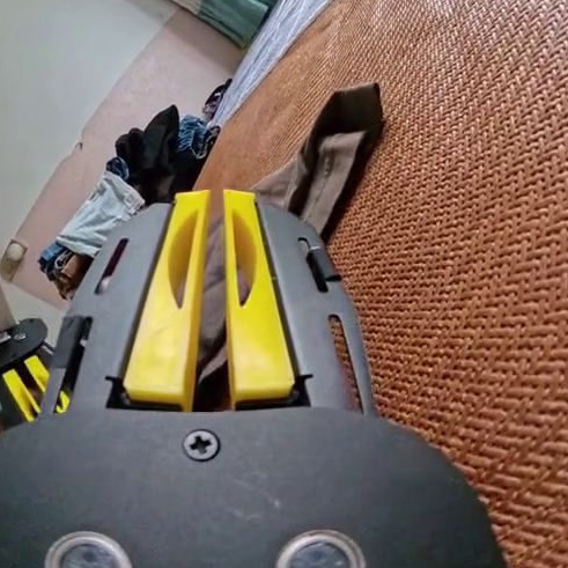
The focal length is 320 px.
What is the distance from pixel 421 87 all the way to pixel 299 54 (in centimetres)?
43.1

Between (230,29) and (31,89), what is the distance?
1520 millimetres

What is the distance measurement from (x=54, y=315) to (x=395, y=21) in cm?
196.3

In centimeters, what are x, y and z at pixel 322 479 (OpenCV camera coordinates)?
(0.7, 3.3, 5.2)

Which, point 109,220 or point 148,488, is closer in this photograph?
point 148,488

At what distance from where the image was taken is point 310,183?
0.857 feet

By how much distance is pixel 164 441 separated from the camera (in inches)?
2.04

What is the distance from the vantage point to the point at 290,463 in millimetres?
53

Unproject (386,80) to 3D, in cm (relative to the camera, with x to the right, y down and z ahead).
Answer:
(9.1, -15.8, 22.4)

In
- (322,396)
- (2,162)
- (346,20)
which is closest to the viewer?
(322,396)

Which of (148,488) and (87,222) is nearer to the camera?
(148,488)

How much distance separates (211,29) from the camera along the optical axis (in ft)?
6.430

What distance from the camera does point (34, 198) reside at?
1456 millimetres

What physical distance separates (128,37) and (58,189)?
4.114ft

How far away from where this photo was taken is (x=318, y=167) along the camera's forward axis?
0.259 m

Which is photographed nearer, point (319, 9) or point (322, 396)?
point (322, 396)

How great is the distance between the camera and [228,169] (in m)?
0.586

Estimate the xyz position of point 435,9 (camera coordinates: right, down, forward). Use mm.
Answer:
(136, -206, 186)

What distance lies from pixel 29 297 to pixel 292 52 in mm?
1819

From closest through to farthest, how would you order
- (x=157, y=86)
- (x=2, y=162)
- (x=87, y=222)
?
1. (x=87, y=222)
2. (x=2, y=162)
3. (x=157, y=86)

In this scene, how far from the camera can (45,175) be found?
1480 mm

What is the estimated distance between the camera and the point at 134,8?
1.662 meters

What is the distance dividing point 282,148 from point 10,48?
2.438 metres
